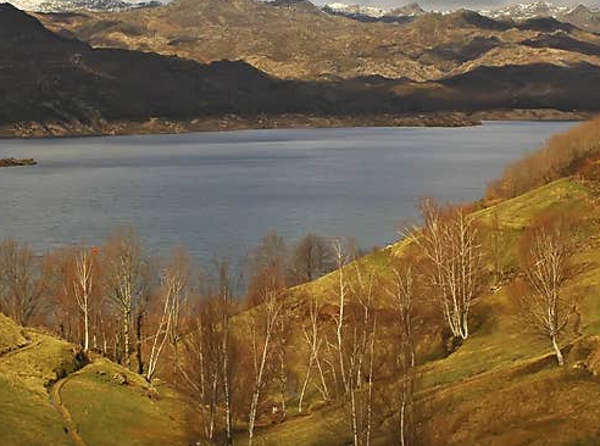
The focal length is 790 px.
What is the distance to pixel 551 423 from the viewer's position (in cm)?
3602

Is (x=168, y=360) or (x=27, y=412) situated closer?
(x=27, y=412)

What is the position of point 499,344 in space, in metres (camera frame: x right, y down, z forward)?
(15.86, 9.65, 63.06)

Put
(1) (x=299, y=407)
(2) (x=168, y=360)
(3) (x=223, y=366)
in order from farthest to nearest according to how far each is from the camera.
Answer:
(2) (x=168, y=360)
(1) (x=299, y=407)
(3) (x=223, y=366)

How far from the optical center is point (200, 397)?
50425mm

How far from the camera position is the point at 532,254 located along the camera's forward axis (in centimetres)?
7138

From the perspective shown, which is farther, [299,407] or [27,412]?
[299,407]

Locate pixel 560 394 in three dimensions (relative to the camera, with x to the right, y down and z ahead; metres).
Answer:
(12.98, 8.54, 39.60)

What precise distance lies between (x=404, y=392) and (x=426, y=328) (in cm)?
3813

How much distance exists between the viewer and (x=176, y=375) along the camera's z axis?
68.0 meters

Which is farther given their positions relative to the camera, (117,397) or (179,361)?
(179,361)

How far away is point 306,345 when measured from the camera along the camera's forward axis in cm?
8024

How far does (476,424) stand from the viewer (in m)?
39.8

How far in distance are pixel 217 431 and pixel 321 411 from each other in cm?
896

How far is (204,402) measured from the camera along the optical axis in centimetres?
4830

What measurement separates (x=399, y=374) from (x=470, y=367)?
5511mm

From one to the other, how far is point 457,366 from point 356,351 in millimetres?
16733

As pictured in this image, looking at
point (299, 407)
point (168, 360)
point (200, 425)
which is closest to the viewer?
point (200, 425)

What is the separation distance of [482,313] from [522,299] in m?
11.3

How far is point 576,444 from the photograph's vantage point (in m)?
32.3

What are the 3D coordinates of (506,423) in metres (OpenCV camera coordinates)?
(9.96, 9.67, 38.29)

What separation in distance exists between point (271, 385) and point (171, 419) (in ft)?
47.5

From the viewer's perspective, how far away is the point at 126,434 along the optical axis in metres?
50.3
